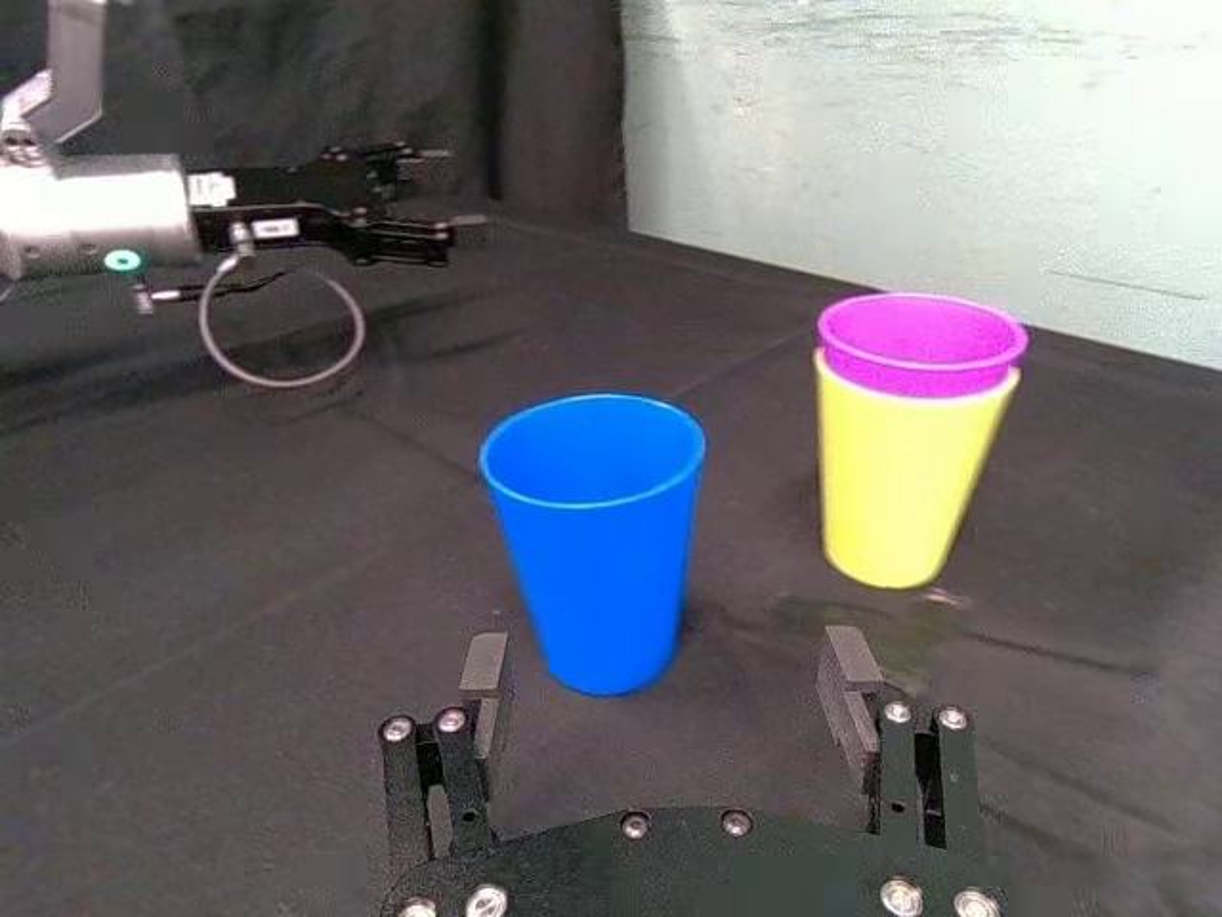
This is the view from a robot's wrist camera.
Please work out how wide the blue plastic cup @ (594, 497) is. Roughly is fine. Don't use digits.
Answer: six centimetres
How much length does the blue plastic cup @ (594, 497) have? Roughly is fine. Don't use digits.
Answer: nine centimetres
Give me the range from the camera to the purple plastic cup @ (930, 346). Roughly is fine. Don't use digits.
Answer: twenty-seven centimetres
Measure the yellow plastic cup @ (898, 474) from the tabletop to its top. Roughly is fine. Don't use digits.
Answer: eight centimetres
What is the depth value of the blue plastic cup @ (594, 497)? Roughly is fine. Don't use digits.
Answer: twenty-six centimetres
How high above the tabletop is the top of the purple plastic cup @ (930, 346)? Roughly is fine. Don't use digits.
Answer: nine centimetres
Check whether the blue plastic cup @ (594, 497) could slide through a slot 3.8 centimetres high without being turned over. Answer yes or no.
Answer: no
